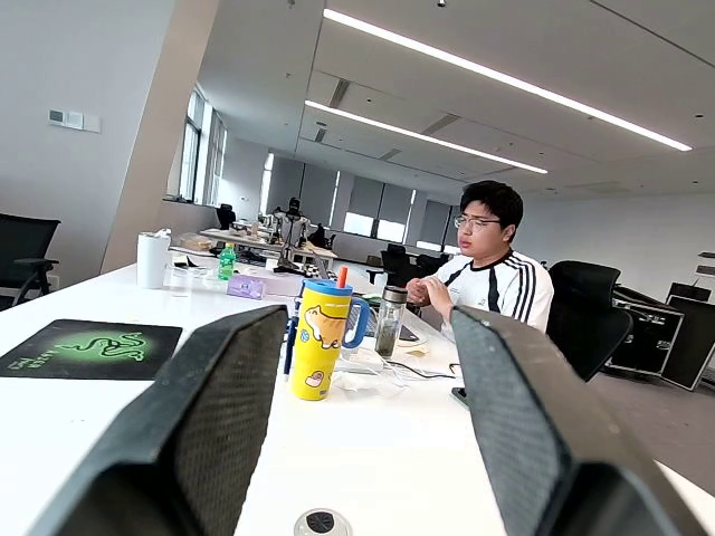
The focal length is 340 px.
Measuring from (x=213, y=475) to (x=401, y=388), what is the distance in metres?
0.625

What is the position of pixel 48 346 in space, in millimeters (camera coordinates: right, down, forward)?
(-534, 92, 569)

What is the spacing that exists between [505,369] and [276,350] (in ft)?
0.189

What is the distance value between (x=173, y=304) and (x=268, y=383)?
3.139 ft

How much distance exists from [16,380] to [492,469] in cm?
64.8

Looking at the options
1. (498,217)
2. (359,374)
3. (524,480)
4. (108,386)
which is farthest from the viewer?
(498,217)

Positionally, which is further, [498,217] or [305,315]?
[498,217]

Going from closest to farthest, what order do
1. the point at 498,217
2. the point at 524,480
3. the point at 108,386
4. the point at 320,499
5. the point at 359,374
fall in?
the point at 524,480
the point at 320,499
the point at 108,386
the point at 359,374
the point at 498,217

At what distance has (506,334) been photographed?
7.0cm

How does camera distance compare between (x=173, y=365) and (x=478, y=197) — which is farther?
(x=478, y=197)

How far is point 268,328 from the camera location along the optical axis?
8.5 centimetres

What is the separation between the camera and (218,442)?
2.49 inches

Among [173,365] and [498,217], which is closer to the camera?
[173,365]

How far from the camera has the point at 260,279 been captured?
115.4 cm

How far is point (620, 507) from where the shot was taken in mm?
46

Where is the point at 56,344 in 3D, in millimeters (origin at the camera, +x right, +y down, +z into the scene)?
(-532, 90, 583)

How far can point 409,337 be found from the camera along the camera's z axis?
991 millimetres

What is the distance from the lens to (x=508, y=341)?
0.068 metres

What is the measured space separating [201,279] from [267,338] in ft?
4.250

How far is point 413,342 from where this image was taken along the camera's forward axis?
0.950m

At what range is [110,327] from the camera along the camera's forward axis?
693 millimetres

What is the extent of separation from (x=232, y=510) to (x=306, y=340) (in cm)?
49.0

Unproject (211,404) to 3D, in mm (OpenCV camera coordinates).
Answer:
(-27, 20, 61)
